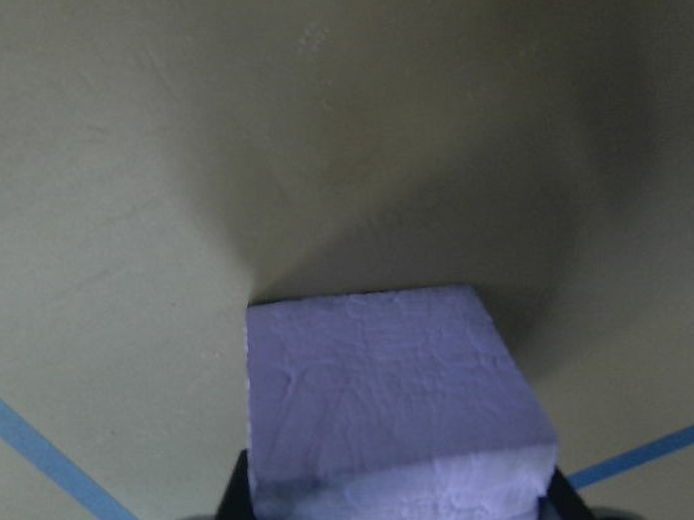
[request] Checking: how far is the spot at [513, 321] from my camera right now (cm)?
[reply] 17.2
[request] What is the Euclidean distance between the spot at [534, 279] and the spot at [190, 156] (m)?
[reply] 0.100
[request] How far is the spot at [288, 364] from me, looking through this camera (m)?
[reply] 0.133
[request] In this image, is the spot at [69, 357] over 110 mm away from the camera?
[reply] Yes
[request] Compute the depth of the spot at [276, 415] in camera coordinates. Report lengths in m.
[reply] 0.121
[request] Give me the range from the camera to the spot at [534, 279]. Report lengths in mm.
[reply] 165
